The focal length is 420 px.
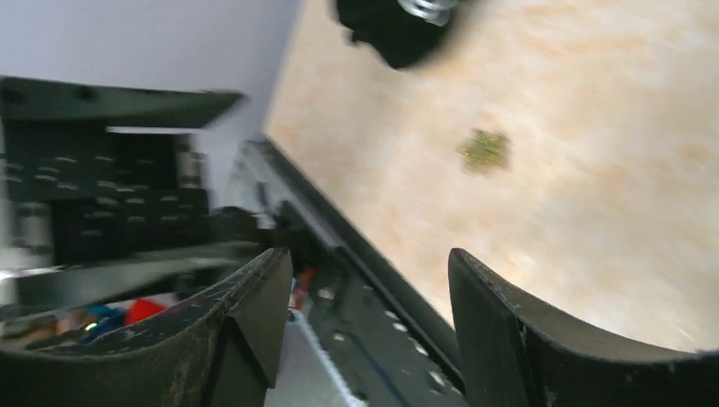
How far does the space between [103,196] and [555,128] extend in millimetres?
305

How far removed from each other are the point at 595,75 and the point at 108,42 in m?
0.64

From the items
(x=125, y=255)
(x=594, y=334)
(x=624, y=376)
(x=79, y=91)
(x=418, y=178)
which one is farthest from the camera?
(x=418, y=178)

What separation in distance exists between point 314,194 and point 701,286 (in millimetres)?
443

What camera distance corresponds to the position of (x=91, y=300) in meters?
0.21

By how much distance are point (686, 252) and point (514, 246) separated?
11.6 cm

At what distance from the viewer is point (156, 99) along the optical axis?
20.5 centimetres

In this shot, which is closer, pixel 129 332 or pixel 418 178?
pixel 129 332

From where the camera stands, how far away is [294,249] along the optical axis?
1.763 feet

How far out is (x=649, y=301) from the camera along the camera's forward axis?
0.819ft

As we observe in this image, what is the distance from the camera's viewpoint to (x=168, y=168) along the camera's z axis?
25.9 centimetres

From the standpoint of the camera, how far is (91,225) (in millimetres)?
232

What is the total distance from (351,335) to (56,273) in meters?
0.32

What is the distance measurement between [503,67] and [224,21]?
50.3cm

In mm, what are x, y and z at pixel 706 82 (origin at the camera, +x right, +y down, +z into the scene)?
(207, -72, 235)

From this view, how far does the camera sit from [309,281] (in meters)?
0.55

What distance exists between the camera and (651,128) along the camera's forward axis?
10.08 inches

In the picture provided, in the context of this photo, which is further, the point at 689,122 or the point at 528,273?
the point at 528,273

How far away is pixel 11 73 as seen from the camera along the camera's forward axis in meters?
0.58

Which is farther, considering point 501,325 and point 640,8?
point 640,8

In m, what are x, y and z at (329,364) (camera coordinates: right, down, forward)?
(-0.035, 0.195, 0.505)

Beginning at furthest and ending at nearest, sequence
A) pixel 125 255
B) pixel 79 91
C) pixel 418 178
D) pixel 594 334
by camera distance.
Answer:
1. pixel 418 178
2. pixel 125 255
3. pixel 79 91
4. pixel 594 334

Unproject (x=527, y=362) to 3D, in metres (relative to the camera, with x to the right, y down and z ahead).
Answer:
(0.030, 0.029, 0.074)
